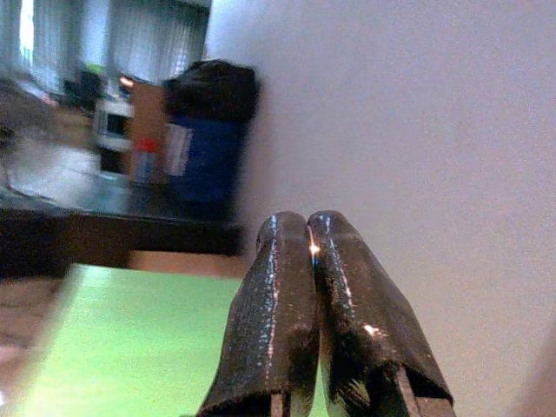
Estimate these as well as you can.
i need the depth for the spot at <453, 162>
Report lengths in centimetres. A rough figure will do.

40

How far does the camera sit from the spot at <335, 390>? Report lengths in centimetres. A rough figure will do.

6

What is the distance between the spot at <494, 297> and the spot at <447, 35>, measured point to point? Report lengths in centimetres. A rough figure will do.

31

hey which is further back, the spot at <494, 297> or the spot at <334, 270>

spot at <494, 297>

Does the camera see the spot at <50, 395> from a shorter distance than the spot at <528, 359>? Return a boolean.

false

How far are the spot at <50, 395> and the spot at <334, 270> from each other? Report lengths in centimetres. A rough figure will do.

50

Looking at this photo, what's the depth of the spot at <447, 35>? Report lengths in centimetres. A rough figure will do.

43

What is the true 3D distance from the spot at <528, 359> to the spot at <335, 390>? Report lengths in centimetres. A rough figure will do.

33

